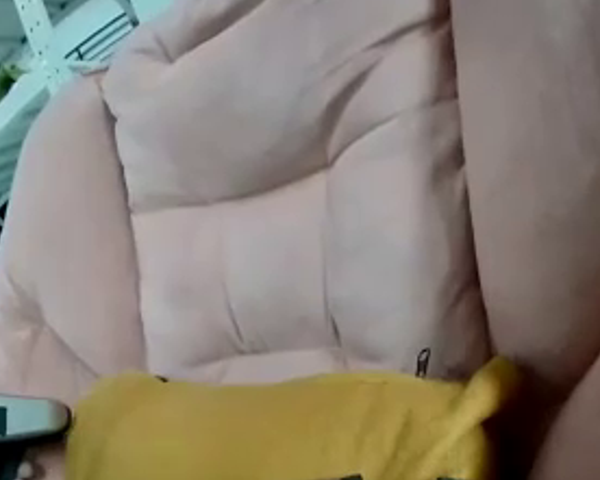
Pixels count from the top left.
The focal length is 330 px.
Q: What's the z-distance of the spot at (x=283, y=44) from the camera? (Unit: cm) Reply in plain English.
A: The camera is separated from the spot at (x=283, y=44) by 23.8 centimeters.
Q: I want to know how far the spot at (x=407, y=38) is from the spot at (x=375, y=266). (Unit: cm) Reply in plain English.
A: The estimated distance from the spot at (x=375, y=266) to the spot at (x=407, y=38) is 15.5 centimeters.
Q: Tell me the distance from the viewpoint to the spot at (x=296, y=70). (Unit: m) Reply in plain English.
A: The distance between the lens and the spot at (x=296, y=70) is 0.237 meters.
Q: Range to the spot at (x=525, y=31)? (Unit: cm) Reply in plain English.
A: Seen from the camera, the spot at (x=525, y=31) lies at a depth of 11.9 centimeters.
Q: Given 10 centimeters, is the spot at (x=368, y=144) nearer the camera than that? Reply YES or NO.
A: NO
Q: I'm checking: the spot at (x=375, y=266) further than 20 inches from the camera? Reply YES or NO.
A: NO
